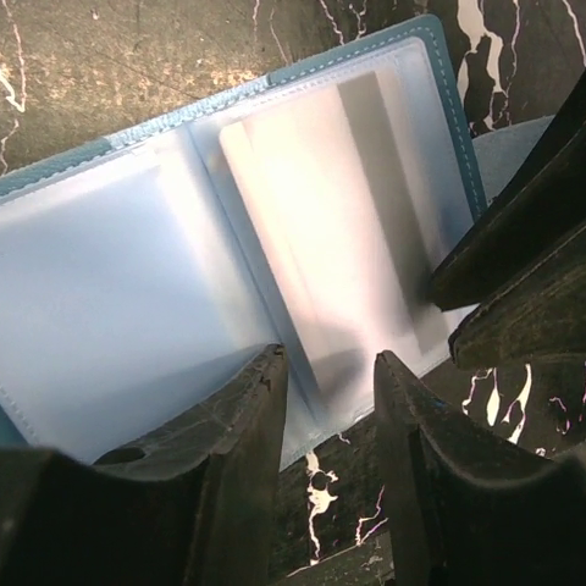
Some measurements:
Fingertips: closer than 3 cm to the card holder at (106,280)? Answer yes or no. no
